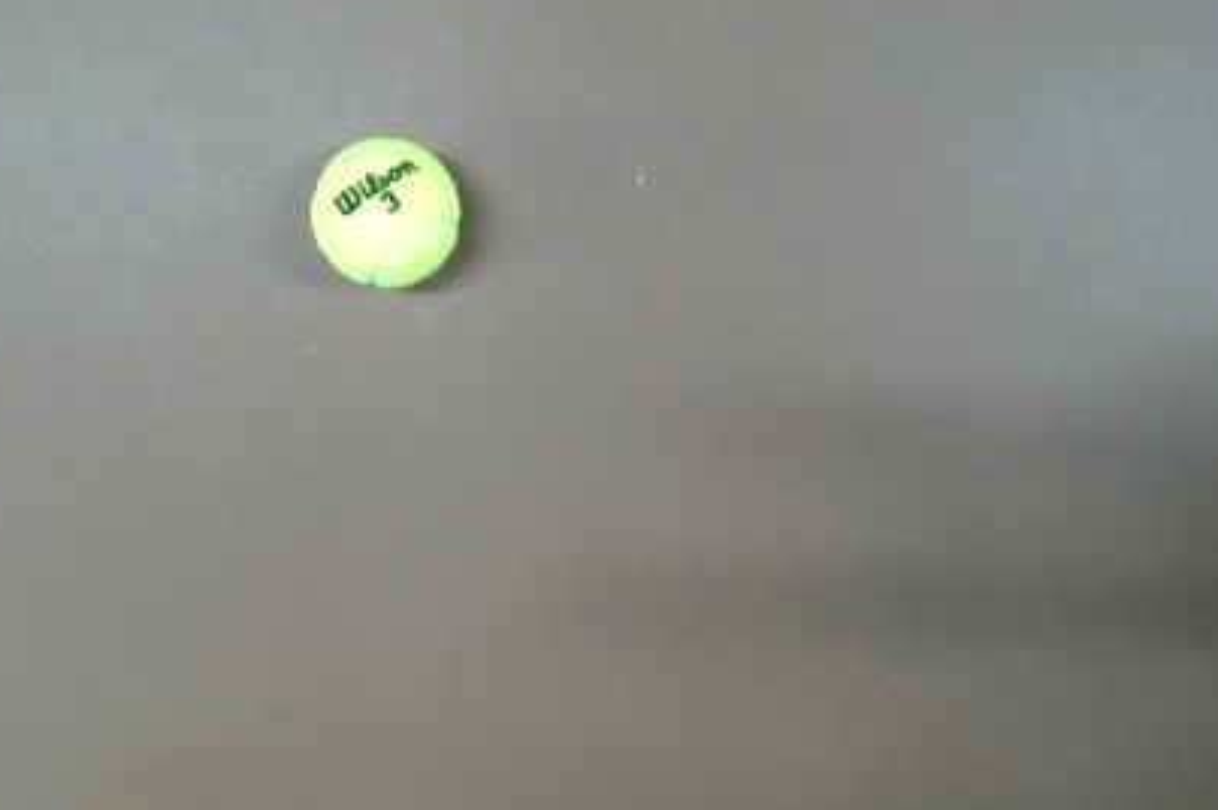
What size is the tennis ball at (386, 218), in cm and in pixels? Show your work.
Physical size ≈ 6.5 cm
Endpoints: (386, 140), (386, 285)
Apparent size = 285 − 140 = 145 px
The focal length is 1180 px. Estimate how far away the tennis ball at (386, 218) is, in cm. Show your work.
Distance from the camera = focal length × physical size / apparent size = 1180 × 6.5 / 145 = 52.9 cm
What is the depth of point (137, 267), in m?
0.59
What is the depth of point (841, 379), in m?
0.59
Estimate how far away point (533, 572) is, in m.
0.61
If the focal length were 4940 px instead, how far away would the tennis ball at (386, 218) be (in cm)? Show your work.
Distance from the camera = focal length × physical size / apparent size = 4940 × 6.5 / 145 = 221.4 cm
